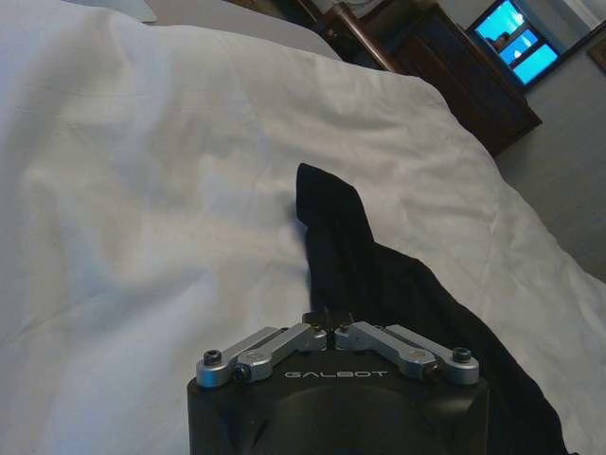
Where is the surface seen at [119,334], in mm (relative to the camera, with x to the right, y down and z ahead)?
(-95, 52, 189)

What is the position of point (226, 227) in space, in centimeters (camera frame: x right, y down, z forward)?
(-5.9, -0.3, 27.7)

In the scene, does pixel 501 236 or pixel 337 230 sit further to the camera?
pixel 501 236

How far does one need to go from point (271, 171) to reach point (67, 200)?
0.598 feet

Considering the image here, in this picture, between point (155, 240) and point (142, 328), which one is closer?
point (142, 328)

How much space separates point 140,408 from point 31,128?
0.154m

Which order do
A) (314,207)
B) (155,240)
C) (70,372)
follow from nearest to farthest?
1. (70,372)
2. (155,240)
3. (314,207)

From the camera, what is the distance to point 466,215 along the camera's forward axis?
0.709 metres

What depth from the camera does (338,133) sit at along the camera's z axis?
0.538 m

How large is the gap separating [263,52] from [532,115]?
110.41 inches

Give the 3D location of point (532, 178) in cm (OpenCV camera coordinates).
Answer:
(190.2, -44.5, 313.6)

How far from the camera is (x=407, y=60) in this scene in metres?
2.848

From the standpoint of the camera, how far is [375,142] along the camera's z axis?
625mm

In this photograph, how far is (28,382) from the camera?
158 mm

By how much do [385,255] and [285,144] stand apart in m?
0.155

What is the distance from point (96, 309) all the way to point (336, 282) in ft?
0.590

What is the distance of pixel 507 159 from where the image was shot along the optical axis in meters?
3.172

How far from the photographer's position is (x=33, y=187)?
0.186 m

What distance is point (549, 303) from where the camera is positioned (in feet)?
2.494

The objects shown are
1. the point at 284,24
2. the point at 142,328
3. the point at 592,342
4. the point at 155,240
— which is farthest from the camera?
the point at 284,24

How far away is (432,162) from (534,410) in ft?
1.719

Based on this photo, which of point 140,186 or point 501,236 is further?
point 501,236

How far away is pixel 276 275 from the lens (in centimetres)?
28.4
